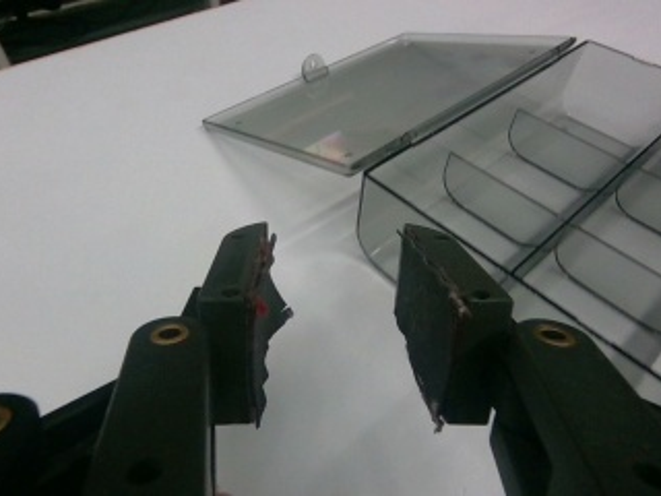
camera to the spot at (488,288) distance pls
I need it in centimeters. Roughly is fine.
Approx. 8 cm
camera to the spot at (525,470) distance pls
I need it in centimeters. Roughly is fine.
Approx. 7 cm
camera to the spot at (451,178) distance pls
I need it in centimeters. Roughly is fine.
Approx. 23 cm
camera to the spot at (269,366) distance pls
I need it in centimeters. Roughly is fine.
Approx. 17 cm
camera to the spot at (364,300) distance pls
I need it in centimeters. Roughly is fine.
Approx. 19 cm
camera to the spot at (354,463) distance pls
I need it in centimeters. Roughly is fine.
Approx. 15 cm
